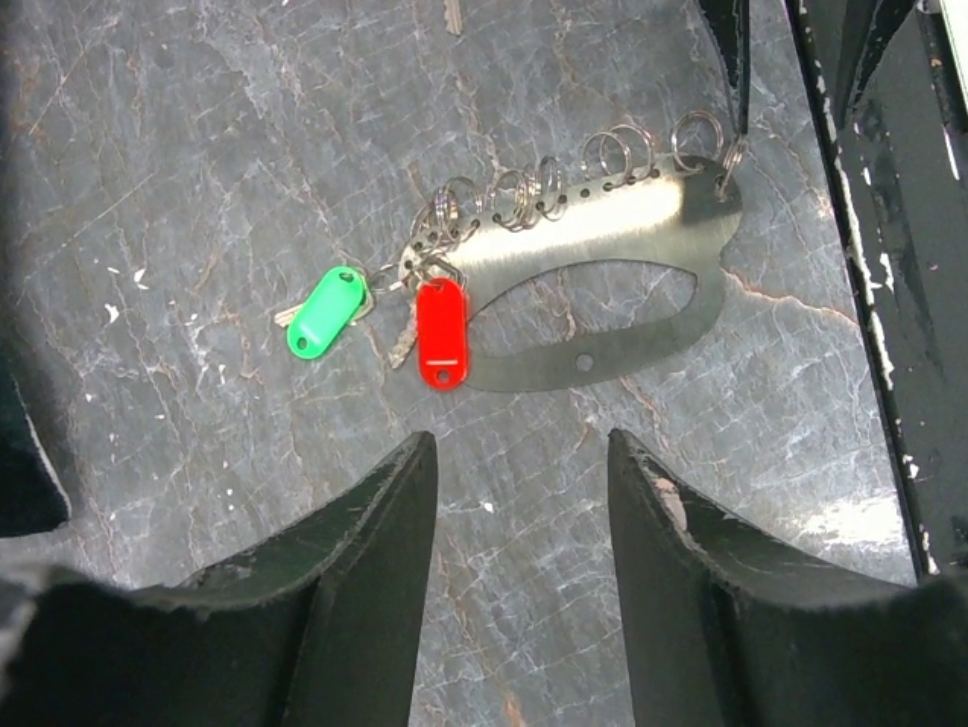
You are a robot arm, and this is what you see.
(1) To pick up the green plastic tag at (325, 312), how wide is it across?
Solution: About 23 millimetres across.
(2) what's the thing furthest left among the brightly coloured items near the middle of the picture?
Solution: a green plastic key tag
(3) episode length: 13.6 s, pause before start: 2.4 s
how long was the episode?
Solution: the episode was 13.6 s long.
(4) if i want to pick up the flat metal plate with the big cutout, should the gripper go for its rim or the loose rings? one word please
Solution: rim
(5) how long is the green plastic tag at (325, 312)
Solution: Roughly 50 millimetres at its longest.
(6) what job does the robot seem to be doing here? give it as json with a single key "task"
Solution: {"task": "handling or sorting keys on a metal key holder"}
